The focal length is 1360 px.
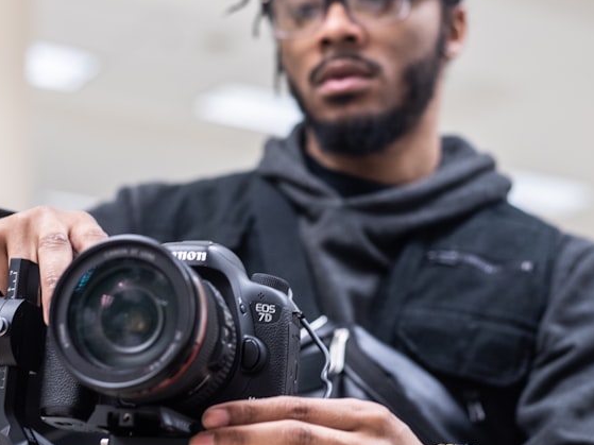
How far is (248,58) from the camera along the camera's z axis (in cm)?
652

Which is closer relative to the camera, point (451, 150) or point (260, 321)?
point (260, 321)

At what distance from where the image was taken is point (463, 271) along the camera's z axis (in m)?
1.56

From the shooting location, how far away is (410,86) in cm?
173

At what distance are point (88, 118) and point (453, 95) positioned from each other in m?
1.94

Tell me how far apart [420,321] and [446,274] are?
8 cm

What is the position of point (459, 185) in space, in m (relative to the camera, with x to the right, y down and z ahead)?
(0.20, -0.05, 1.67)

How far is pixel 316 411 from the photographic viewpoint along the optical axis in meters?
0.96

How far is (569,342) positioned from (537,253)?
139 millimetres

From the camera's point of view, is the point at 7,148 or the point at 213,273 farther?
the point at 7,148

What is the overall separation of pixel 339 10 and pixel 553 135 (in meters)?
5.77

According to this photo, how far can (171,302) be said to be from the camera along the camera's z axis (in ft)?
3.11

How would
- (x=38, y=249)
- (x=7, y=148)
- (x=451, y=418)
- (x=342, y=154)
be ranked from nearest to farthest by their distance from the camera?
(x=38, y=249) → (x=451, y=418) → (x=342, y=154) → (x=7, y=148)

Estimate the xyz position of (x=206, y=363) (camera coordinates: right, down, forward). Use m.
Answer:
(-0.06, 0.10, 0.95)

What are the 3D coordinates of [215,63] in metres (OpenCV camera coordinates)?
(-0.40, -0.77, 6.58)

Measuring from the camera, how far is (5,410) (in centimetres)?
108

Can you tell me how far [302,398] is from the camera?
0.96 m

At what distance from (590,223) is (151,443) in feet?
26.6

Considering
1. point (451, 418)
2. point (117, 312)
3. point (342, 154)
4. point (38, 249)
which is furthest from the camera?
point (342, 154)

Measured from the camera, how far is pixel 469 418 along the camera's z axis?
4.78ft

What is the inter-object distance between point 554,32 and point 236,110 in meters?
1.85

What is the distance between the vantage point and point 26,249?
3.79 ft

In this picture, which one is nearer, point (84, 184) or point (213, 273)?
point (213, 273)
